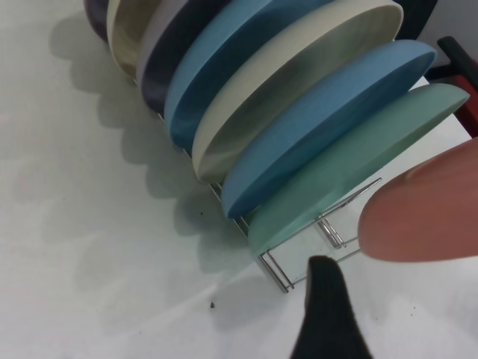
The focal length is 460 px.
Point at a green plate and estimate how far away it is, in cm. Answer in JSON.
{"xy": [392, 130], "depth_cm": 25.4}
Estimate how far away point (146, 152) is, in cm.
39.7
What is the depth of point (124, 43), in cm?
37.1
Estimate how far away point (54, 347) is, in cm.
30.3
